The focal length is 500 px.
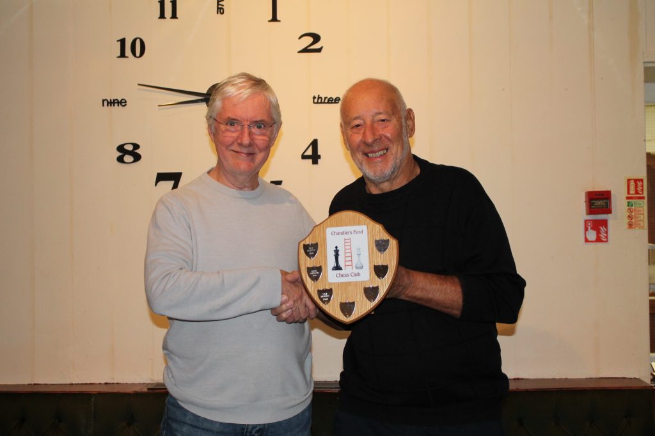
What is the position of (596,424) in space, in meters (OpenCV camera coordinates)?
(1.26, 0.97, 2.36)

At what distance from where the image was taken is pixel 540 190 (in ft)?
8.63

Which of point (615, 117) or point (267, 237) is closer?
point (267, 237)

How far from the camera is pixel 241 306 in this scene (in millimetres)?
1451

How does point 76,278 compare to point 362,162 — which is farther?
point 76,278

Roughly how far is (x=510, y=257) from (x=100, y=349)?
2.15 m

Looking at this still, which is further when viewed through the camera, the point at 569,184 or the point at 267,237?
the point at 569,184

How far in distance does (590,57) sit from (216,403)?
2.48 meters

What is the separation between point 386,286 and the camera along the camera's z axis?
147cm

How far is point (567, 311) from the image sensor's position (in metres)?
2.61

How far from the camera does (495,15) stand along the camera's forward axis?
2.64 meters

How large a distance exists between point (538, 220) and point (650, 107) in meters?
1.50

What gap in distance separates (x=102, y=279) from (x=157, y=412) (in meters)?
0.75

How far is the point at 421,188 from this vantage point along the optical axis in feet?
5.58

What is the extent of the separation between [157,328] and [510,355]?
186cm

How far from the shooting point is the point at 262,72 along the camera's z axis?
105 inches

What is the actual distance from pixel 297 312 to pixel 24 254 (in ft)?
6.19

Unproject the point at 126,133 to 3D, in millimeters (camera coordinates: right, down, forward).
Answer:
(-1074, -449, 2684)

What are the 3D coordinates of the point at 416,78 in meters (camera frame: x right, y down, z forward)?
(0.47, -0.73, 2.65)

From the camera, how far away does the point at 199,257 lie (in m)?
1.58

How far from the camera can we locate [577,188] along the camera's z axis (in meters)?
2.62
